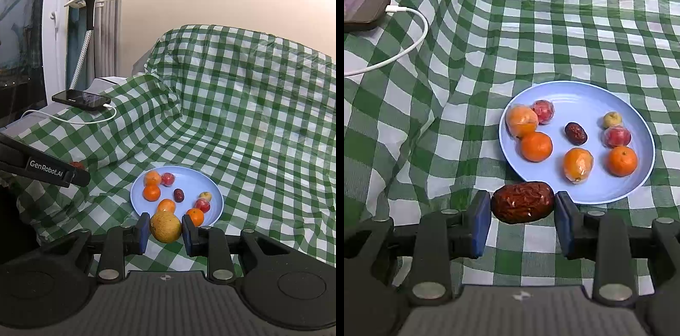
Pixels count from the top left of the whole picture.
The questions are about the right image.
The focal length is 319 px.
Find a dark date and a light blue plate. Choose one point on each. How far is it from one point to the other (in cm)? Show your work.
Dark date: pixel (575, 133), depth ≈ 39.6 cm
Light blue plate: pixel (623, 110), depth ≈ 43.4 cm
Offset across the image ≈ 8.2 cm
Depth offset = 43.4 - 39.6 = 3.8 cm
Total distance = √(offset across the image² + depth offset²) = √(8.2² + 3.8²) = 9.0 cm
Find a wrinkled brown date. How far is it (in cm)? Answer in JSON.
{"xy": [523, 202], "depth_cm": 12.9}
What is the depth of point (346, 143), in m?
0.22
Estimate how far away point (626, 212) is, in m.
0.34
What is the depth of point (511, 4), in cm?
62.8
